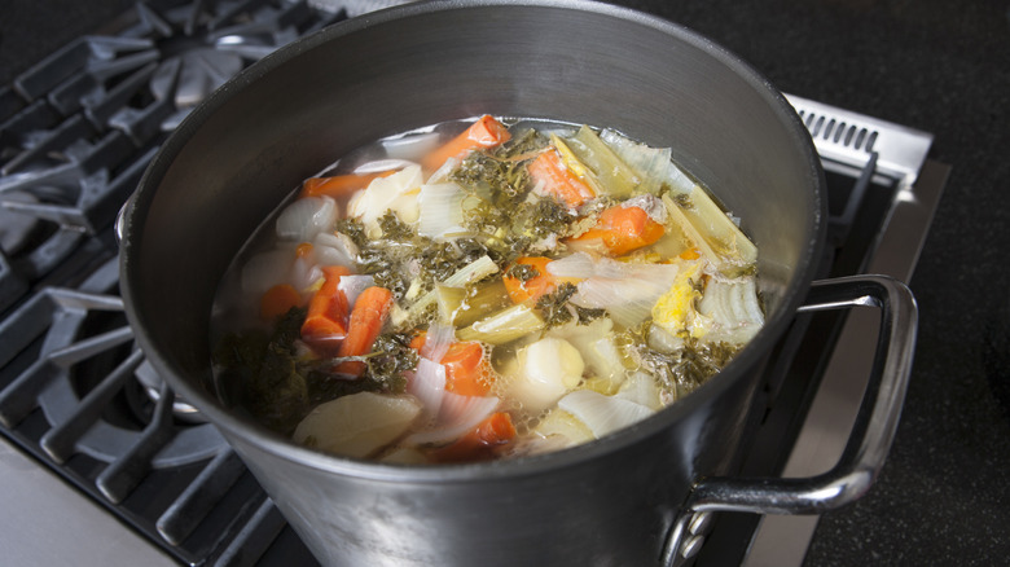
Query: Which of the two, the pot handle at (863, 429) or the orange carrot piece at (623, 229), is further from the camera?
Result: The orange carrot piece.
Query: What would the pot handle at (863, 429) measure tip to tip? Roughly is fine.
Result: 0.13 m.
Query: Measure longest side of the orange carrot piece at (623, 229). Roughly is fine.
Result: 0.05 m.
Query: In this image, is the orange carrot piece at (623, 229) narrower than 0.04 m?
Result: Yes.
